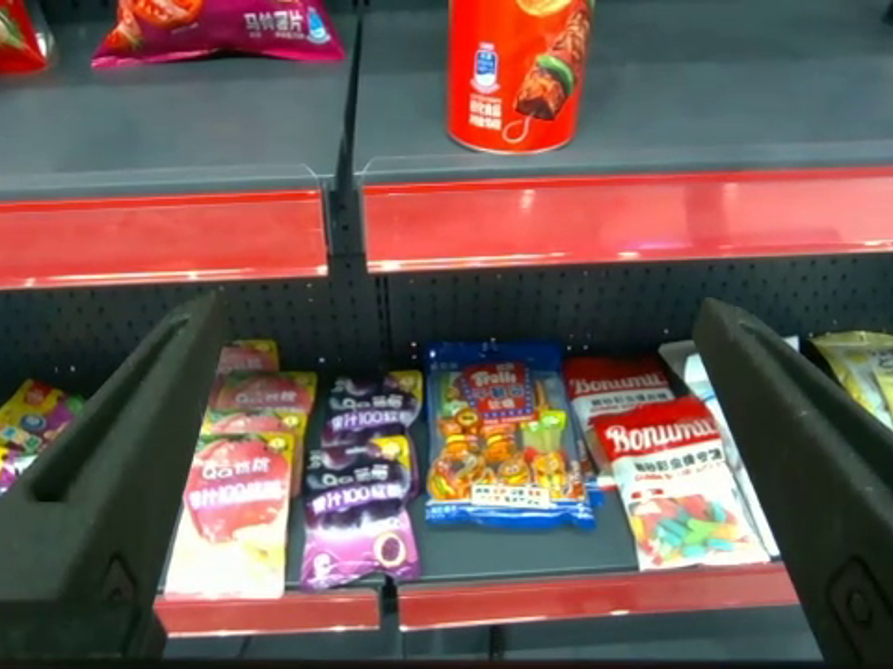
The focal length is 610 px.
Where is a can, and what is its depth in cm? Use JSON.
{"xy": [516, 38], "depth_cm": 25.9}
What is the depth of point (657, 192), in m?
0.275
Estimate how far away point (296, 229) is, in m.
0.279
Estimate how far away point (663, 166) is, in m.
0.271
